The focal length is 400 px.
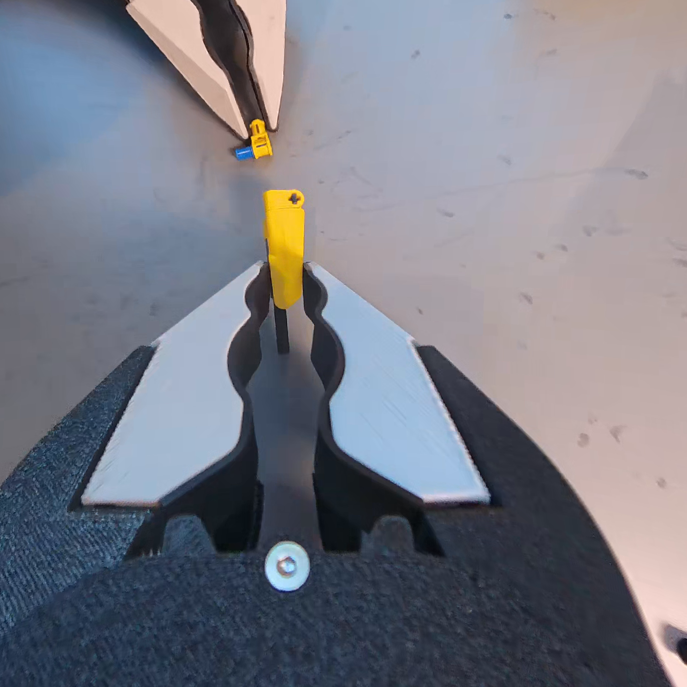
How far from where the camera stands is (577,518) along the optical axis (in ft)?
0.23

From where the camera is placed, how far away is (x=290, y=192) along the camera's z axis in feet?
0.49

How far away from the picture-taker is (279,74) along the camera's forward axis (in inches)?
6.18

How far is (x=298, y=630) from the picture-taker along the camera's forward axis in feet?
0.16

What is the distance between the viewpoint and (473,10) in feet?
0.64

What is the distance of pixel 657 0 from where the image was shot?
20.0 cm

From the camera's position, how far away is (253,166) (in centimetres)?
17.3

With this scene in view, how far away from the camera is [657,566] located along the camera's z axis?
0.517 ft

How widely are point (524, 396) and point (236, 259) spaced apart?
0.13m

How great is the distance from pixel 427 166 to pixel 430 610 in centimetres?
17.0

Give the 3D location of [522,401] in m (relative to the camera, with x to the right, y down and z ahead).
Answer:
(0.065, 0.020, 0.164)

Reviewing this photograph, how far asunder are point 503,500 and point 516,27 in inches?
8.87

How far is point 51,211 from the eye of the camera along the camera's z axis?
0.16 metres

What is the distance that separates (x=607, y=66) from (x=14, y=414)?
0.988ft

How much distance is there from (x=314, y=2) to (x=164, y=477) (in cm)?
23.5

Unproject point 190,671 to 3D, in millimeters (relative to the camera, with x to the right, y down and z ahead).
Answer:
(-17, 35, 45)

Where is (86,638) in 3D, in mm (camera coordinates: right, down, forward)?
(-29, 33, 45)
